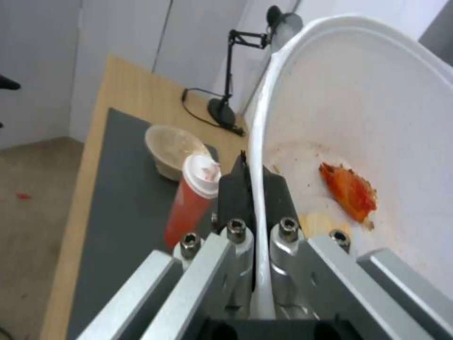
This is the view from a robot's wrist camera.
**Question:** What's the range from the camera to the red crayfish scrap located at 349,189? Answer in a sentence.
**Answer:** Measured from the camera, the red crayfish scrap located at 349,189 is 21.0 centimetres away.

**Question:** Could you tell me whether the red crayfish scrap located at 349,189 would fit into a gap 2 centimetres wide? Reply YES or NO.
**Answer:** NO.

